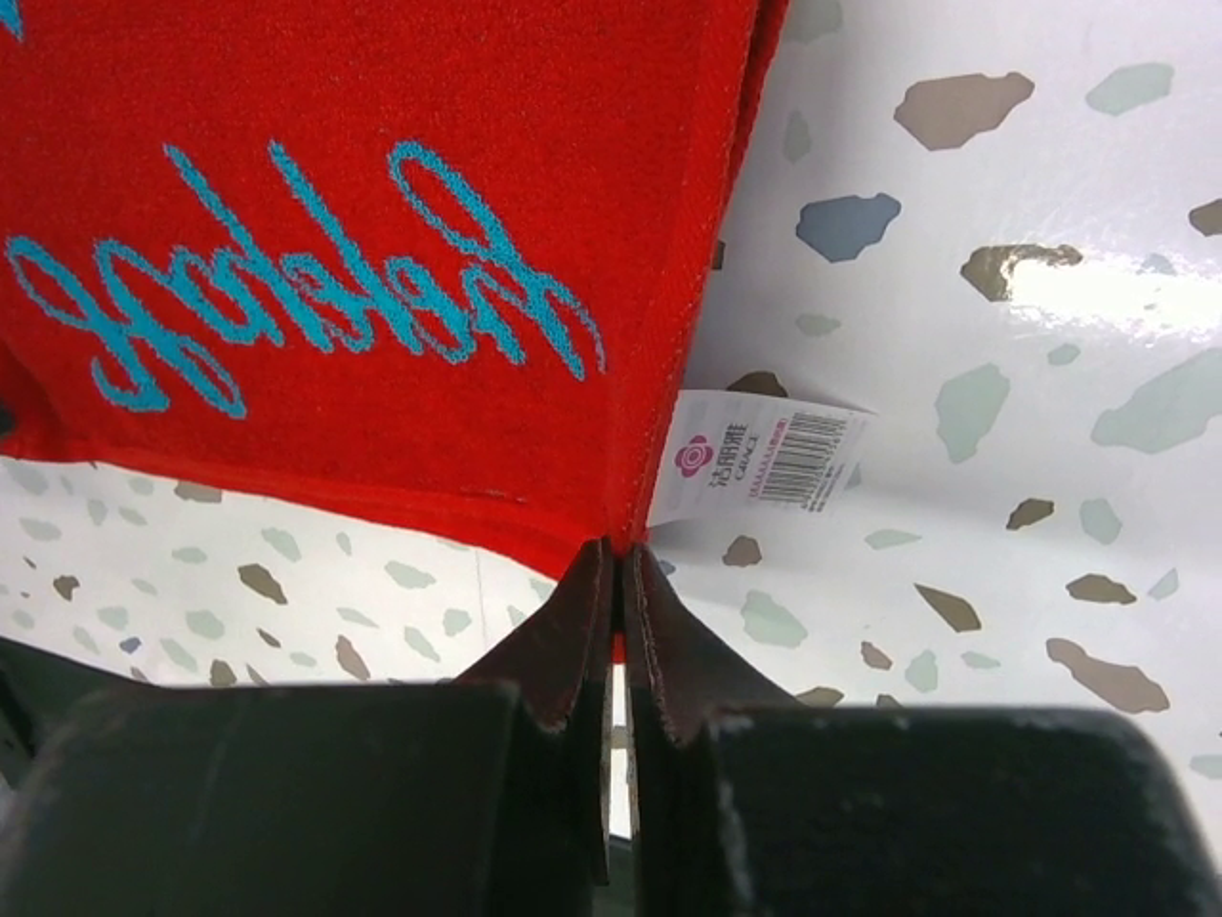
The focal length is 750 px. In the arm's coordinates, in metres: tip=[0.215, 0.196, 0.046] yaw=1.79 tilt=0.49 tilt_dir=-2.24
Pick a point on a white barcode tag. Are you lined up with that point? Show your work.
White barcode tag: pixel (739, 453)
Going straight down, the gripper lands at: (656, 497)
Error right in the picture ≈ 0.017 m
Error up in the picture ≈ 0.009 m
Picture right, in the arm's axes = (cos(yaw), sin(yaw)) = (cos(1.79), sin(1.79)) = (-0.217, 0.976)
Picture up, in the arm's axes = (-sin(yaw), cos(yaw)) = (-0.976, -0.217)
Move = error right × picture right + error up × picture up = 0.017 × (-0.217, 0.976) + 0.009 × (-0.976, -0.217) = (-0.012, 0.015) m
Goal = tip + move = (0.215, 0.196) + (-0.012, 0.015) = (0.203, 0.211) m
Length of the move = √((-0.012)² + 0.015²) = 0.019 m
Lined up (within 0.02 m)? 0.019 < 0.02, so yes
